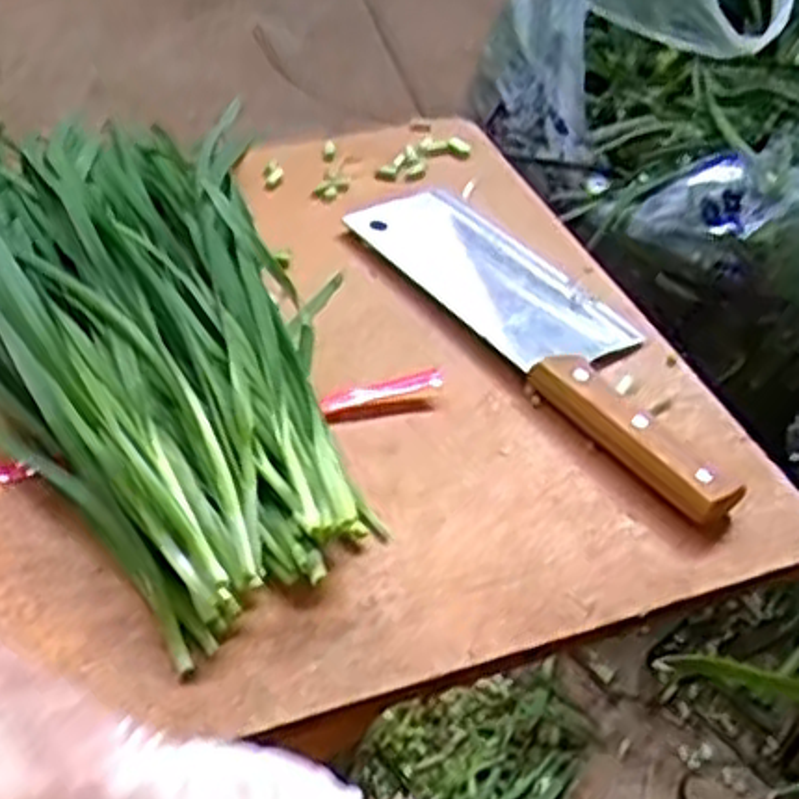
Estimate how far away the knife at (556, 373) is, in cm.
60.1
